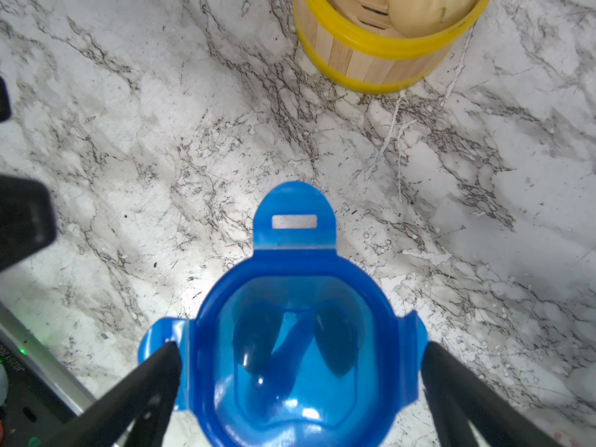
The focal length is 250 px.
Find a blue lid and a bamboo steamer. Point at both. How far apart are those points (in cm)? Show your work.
Blue lid: at (300, 354), depth ~ 9.9 cm
Bamboo steamer: at (355, 47), depth ~ 19.9 cm
Offset across the image ~ 18.2 cm
Depth offset = 19.9 - 9.9 = 10.0 cm
Total distance = sqrt(offset across the image**2 + depth offset**2) = sqrt(18.2**2 + 10.0**2) = 20.8 cm
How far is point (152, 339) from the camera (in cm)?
9.7
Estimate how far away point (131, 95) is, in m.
0.250
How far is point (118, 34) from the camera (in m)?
0.252
